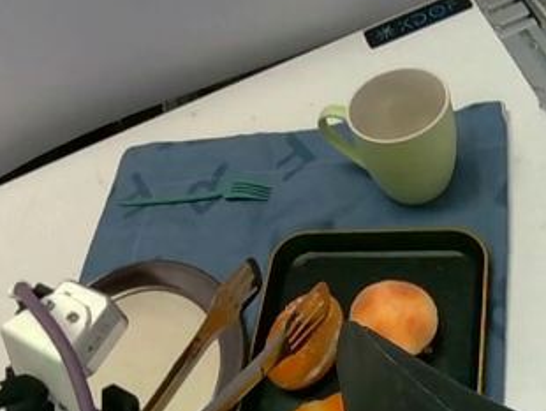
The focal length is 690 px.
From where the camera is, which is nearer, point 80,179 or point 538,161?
point 538,161

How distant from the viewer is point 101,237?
742 mm

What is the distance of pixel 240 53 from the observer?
2.673 ft

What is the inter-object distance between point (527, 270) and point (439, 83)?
0.535 feet

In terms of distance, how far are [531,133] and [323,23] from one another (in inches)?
10.64

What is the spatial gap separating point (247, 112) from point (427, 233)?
27.7 cm

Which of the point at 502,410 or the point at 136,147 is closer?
the point at 502,410

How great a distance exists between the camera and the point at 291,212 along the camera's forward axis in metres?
0.673

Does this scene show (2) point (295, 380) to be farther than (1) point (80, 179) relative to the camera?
No

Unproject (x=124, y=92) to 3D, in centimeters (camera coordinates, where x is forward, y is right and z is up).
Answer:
(82.9, -18.0, 13.5)

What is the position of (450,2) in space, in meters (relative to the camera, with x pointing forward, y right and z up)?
(0.782, 0.185, 0.214)

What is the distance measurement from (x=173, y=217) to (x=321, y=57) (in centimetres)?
24.8

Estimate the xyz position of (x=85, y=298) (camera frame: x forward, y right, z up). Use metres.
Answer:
(0.360, -0.101, -0.050)

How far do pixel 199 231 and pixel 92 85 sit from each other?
24.9 cm

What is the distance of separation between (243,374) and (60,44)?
1.477 ft

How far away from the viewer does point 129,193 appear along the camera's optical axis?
768 millimetres

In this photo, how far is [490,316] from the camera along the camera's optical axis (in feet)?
1.792

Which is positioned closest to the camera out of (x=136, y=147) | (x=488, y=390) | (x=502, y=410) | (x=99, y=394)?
(x=502, y=410)

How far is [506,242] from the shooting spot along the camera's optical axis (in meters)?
0.585

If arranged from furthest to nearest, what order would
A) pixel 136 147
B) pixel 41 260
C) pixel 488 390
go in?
pixel 136 147, pixel 41 260, pixel 488 390

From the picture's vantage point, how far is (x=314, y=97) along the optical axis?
0.763 m

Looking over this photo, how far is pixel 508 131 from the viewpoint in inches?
25.72

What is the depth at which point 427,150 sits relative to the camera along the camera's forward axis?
0.574m
